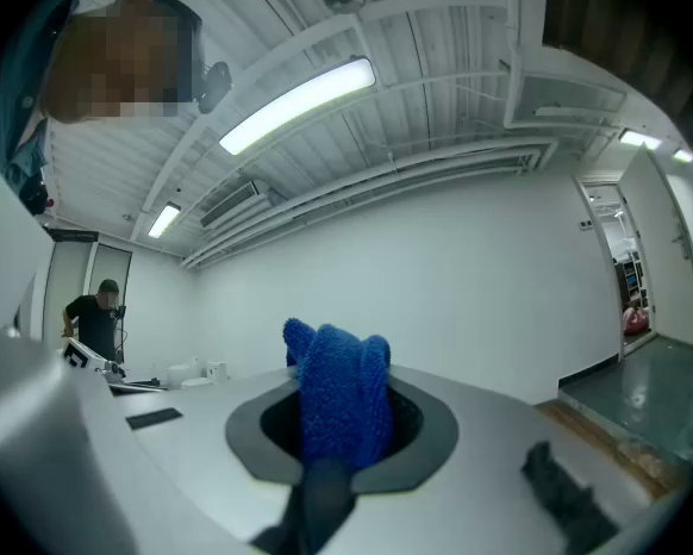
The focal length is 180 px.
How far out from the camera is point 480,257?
1.49 metres

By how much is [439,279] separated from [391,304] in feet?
1.75

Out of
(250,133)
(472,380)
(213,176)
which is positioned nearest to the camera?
(250,133)

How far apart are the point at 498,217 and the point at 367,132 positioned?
1.58 metres

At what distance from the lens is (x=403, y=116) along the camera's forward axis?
126.6 cm

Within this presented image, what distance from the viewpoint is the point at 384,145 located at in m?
1.56

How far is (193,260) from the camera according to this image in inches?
113.86

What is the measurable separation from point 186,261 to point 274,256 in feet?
6.99

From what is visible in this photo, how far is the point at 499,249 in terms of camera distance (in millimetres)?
1420

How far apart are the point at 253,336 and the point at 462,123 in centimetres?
364.6

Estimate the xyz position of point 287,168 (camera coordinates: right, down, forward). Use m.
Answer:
(-0.675, -1.248, 1.801)

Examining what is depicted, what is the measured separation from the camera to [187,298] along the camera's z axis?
3.05 meters

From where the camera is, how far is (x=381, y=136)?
4.901 ft

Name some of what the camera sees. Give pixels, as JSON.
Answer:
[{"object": "blue cloth", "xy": [339, 391]}]

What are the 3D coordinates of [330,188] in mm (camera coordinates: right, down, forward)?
(-165, -912, 1715)

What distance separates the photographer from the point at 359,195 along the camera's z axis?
199.5 cm

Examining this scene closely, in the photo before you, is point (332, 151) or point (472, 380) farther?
point (332, 151)
